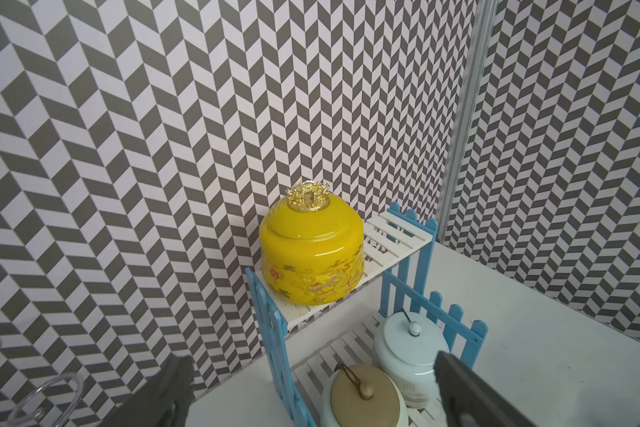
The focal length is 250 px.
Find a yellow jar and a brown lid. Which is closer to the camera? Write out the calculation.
Yellow jar: pixel (310, 230), depth ≈ 26.6 cm
Brown lid: pixel (355, 412), depth ≈ 35.0 cm
Depths: 26.6 < 35.0
Closer: yellow jar
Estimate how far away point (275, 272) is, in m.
0.28
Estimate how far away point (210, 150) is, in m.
0.36
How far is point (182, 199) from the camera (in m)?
0.37
